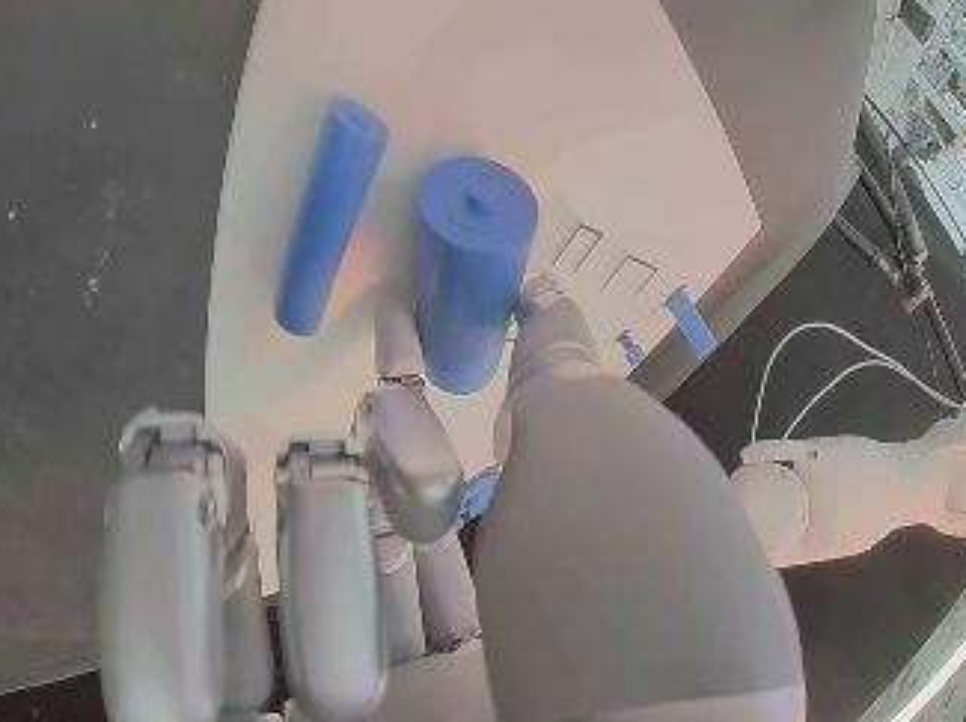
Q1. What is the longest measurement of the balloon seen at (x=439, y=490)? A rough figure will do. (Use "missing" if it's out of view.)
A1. missing

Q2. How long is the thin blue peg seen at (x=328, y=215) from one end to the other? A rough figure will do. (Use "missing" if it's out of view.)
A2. 5cm.

